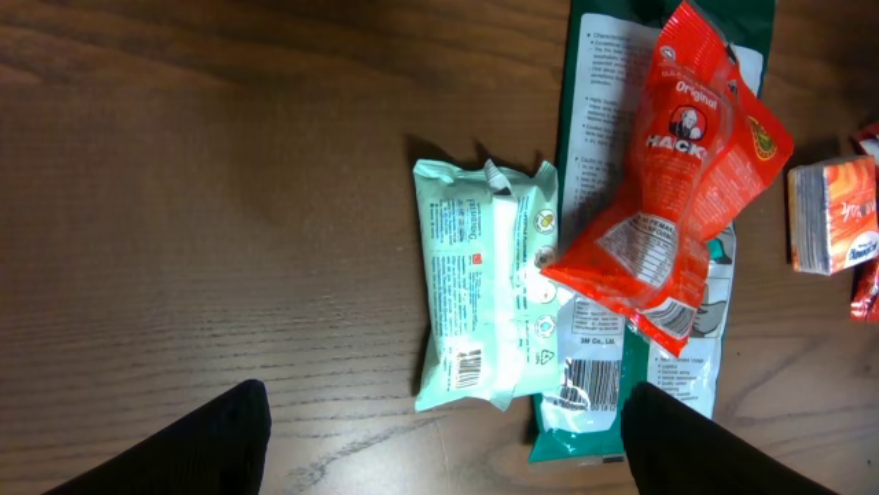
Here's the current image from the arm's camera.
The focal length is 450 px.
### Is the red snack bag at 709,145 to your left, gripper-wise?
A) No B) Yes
A

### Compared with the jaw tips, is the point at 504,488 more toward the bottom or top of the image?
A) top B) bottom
B

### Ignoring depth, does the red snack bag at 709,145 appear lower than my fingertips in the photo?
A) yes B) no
B

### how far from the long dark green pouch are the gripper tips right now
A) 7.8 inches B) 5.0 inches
A

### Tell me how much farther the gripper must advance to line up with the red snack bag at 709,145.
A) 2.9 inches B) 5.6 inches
B

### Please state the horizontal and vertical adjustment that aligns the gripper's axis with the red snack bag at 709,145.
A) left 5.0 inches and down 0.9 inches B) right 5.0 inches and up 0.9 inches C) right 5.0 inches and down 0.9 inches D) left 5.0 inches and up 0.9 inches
B

